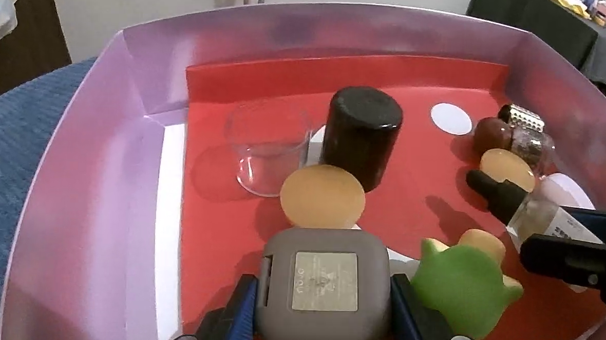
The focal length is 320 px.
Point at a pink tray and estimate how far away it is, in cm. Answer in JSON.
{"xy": [83, 193], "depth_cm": 10.4}
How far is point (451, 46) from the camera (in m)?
0.206
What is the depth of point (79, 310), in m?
0.084
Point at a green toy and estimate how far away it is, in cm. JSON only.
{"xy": [461, 290], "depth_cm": 10.2}
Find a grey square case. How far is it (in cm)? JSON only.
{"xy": [322, 298], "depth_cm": 10.5}
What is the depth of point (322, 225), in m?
0.131
